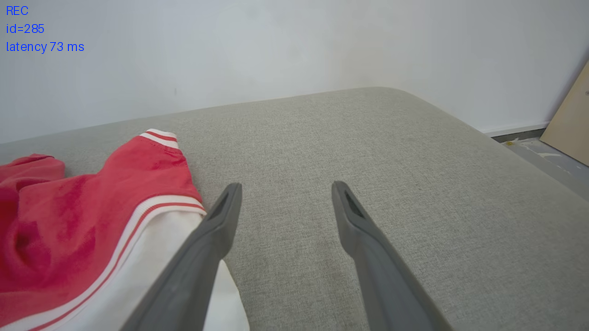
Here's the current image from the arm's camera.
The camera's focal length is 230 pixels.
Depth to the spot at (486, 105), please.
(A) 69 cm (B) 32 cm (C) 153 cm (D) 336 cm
A
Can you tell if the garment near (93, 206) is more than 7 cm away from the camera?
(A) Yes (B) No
A
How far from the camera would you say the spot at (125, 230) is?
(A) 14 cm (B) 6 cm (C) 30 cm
A
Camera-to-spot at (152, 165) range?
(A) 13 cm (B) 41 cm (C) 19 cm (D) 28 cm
C
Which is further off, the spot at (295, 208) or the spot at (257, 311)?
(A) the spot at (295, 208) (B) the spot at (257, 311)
A
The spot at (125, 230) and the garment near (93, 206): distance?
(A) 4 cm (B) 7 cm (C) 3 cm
A
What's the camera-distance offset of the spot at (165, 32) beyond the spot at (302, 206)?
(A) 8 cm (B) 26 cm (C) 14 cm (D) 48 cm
B
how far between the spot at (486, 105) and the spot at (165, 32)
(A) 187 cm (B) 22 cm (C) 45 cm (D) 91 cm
D
